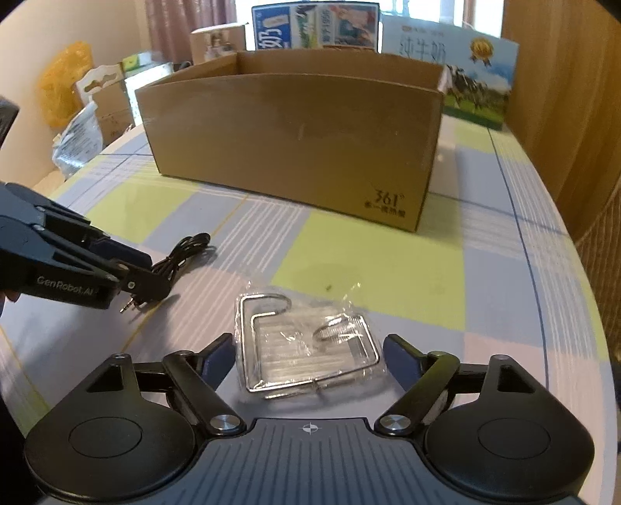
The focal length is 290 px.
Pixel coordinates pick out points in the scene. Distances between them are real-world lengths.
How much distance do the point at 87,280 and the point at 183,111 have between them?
0.701ft

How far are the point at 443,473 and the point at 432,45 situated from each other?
0.615 m

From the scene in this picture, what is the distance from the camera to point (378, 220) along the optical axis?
25.7 centimetres

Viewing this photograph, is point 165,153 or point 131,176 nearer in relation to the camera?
point 165,153

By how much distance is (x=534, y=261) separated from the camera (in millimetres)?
225

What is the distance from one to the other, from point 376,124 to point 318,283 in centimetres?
12.7

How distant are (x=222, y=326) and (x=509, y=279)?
23.6 cm

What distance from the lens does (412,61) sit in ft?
0.956

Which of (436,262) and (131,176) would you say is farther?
(131,176)

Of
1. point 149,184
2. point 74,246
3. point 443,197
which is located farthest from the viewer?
point 149,184

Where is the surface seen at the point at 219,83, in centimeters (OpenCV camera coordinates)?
(-8.0, -16.4, 21.2)

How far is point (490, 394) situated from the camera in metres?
0.061

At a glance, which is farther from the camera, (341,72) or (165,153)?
(341,72)

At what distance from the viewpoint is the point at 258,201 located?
0.290m

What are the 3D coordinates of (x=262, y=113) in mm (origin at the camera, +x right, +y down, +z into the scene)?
(-40, -132, 221)

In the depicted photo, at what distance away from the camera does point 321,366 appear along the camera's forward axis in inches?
6.53

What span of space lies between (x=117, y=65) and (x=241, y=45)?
1208 mm

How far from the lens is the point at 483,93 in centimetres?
41.2

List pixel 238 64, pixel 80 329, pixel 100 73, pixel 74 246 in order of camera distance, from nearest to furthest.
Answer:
pixel 74 246 → pixel 80 329 → pixel 238 64 → pixel 100 73

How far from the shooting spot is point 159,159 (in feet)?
1.056

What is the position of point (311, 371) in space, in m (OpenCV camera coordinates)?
(0.001, 0.060, 0.164)

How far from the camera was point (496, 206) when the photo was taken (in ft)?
0.924

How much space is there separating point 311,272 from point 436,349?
0.108m
